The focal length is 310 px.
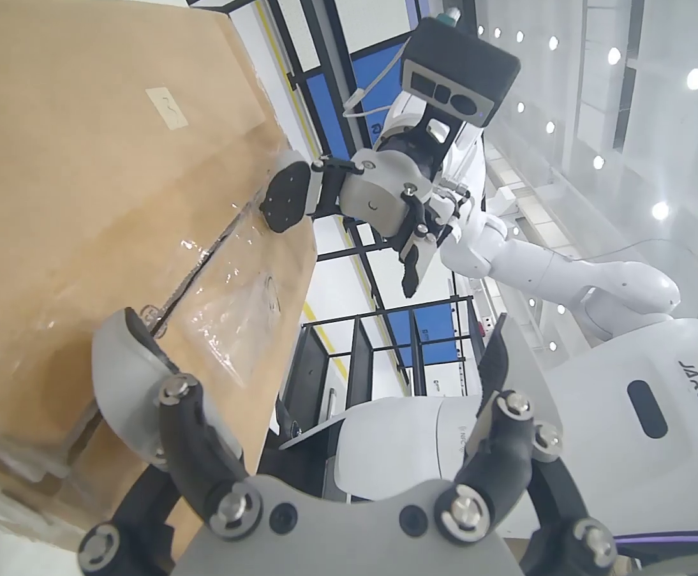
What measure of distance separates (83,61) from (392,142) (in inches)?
8.94

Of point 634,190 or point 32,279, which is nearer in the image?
point 32,279

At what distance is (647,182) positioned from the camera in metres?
3.39

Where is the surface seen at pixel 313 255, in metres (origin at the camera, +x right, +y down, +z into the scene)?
(-0.041, -0.037, 0.353)

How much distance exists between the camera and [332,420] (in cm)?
68.8

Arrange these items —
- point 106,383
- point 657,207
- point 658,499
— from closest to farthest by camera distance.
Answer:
1. point 106,383
2. point 658,499
3. point 657,207

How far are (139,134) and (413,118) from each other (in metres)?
0.24

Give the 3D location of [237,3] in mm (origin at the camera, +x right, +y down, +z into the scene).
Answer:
(-356, -908, 956)

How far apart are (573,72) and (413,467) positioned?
5.54m

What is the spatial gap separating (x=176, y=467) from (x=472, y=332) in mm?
1805

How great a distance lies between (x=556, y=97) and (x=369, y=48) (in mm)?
3419

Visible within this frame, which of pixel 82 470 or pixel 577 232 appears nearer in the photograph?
pixel 82 470

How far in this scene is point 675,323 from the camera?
1.216ft

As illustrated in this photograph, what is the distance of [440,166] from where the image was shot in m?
0.29

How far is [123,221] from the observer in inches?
4.62

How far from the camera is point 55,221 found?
0.306 feet

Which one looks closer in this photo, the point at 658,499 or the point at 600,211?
the point at 658,499

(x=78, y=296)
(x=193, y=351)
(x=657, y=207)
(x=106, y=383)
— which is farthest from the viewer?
(x=657, y=207)

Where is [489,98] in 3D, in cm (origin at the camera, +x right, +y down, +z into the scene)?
(8.2, -11.1, 17.8)

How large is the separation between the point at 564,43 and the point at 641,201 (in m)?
2.39

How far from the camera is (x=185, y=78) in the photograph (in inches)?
6.90

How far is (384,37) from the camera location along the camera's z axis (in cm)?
239.3

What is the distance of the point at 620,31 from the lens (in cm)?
333.2
